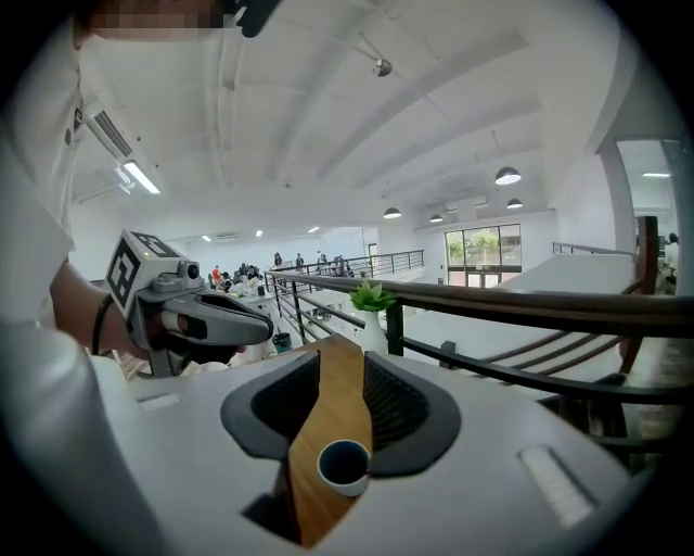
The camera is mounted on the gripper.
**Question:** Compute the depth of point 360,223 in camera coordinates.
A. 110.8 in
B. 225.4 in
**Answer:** B.

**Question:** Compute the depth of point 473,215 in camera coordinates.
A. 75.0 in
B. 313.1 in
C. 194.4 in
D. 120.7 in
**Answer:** C.

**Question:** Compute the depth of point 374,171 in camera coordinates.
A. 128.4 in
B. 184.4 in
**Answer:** B.

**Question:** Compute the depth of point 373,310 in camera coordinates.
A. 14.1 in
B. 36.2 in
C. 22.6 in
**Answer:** C.

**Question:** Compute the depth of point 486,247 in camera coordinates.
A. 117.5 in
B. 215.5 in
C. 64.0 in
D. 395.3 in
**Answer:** B.

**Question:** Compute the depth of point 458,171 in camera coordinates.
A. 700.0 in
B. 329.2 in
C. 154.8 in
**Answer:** C.

